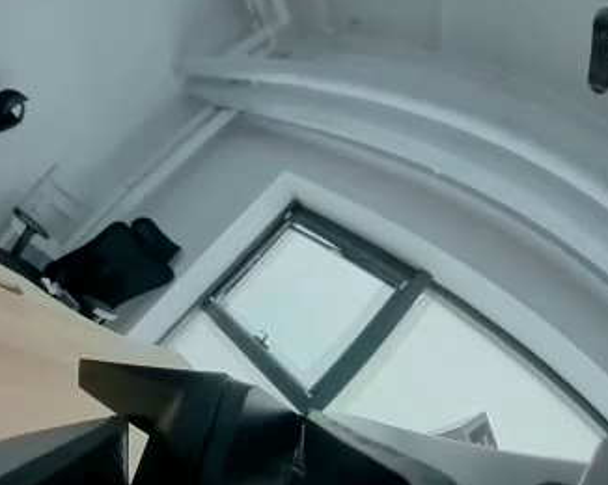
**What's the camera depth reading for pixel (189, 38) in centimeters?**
It's 184 cm away.

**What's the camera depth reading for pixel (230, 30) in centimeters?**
It's 207 cm away.

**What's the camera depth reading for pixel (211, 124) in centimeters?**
It's 184 cm away.

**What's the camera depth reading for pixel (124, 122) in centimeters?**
It's 170 cm away.

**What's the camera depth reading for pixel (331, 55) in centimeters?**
It's 212 cm away.

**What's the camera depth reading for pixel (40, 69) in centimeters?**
It's 110 cm away.

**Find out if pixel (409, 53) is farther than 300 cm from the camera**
no

